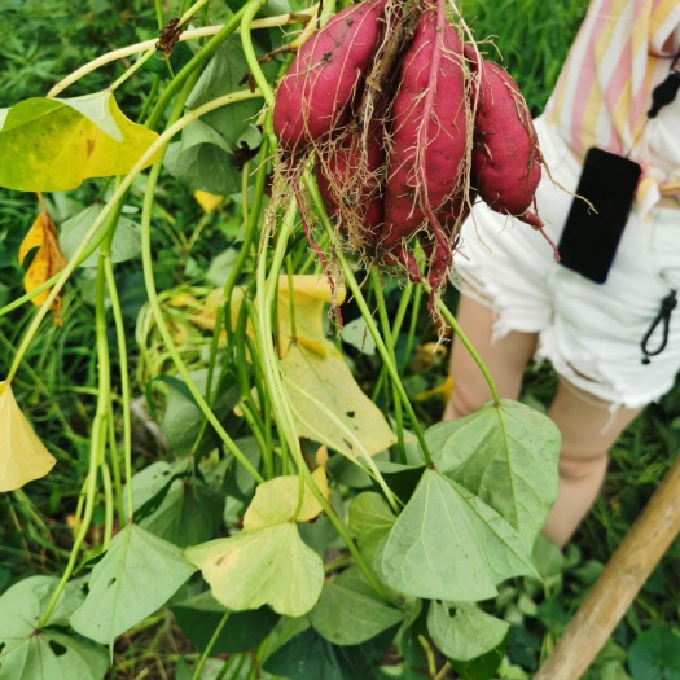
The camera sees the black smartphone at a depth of 138.0 centimetres.
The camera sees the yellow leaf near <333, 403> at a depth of 111.8 centimetres.
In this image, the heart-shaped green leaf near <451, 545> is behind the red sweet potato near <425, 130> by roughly 15.5 centimetres.
